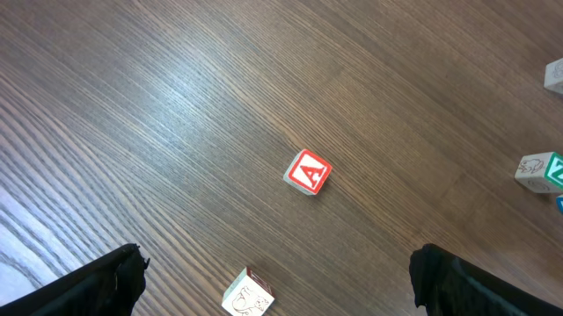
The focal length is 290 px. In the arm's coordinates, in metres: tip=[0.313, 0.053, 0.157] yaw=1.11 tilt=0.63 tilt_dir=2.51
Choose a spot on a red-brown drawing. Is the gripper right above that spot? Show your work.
Red-brown drawing: pixel (530, 166)
Spot straight below the gripper: (258, 225)
Error right in the picture ≈ 0.274 m
Error up in the picture ≈ 0.058 m
Picture right, in the arm's axes = (cos(yaw), sin(yaw)) = (cos(1.11), sin(1.11)) = (0.445, 0.896)
Picture up, in the arm's axes = (-sin(yaw), cos(yaw)) = (-0.896, 0.445)
Move = error right × picture right + error up × picture up = 0.274 × (0.445, 0.896) + 0.058 × (-0.896, 0.445) = (0.070, 0.271) m
Target = tip + move = (0.313, 0.053) + (0.070, 0.271) = (0.383, 0.324) m
Distance to move = √(0.070² + 0.271²) = 0.280 m
Lined up (within 0.02 m)? 0.280 ≥ 0.02, so no
